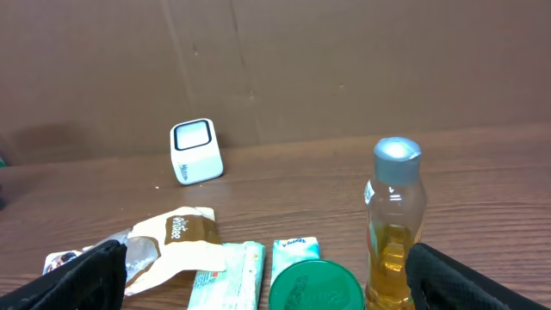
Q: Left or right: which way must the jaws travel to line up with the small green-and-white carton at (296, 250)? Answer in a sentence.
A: To line up with the small green-and-white carton, the gripper must shift right.
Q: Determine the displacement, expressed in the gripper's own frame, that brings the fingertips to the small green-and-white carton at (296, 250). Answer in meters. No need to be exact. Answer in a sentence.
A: The fingertips will meet the small green-and-white carton at (296, 250) after a gripper-frame move of 0.02 m right, 0.15 m down and 0.16 m forward.
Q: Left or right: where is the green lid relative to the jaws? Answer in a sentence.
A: In the photo, the green lid is found to the right of the gripper.
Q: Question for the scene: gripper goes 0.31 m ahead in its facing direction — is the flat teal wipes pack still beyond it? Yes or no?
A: no
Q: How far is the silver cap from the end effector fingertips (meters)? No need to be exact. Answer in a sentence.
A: The Euclidean distance from the gripper fingertips to the silver cap is 0.13 m.
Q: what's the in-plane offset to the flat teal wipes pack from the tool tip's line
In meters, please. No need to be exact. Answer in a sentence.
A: The in-plane displacement between the gripper axis and the flat teal wipes pack amounts to 0.05 m left and 0.16 m down.
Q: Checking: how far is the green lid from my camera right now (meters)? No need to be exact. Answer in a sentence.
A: The camera is separated from the green lid by 0.20 m.
